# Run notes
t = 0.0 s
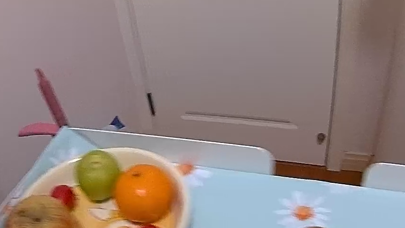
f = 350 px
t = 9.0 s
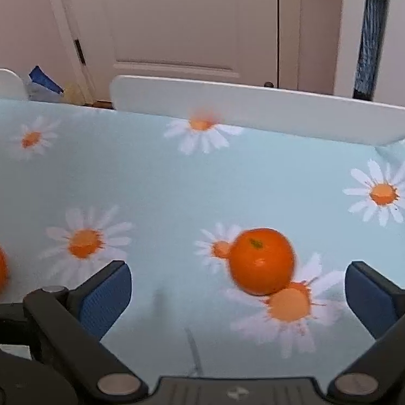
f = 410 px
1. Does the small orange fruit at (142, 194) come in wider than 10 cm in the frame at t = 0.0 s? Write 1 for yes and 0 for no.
0
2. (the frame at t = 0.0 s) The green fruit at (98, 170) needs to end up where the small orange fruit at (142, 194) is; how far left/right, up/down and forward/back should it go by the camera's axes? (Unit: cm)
Right 5.7 cm, down 2.2 cm, back 2.8 cm
